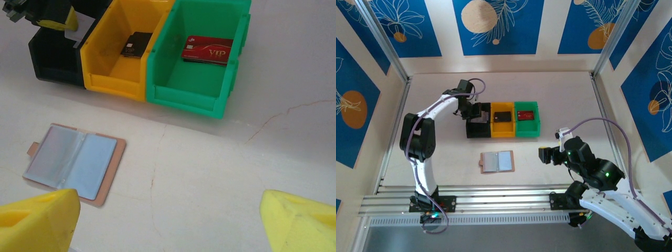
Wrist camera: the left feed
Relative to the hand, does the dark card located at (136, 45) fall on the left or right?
left
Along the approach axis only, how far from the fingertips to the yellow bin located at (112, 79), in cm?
roughly 26.2 cm
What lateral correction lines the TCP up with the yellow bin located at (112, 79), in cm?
9.1 cm left
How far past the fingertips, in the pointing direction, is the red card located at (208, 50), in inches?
roughly 12.4 in
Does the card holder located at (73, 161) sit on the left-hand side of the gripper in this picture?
yep
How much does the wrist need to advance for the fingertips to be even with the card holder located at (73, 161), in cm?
roughly 19.7 cm
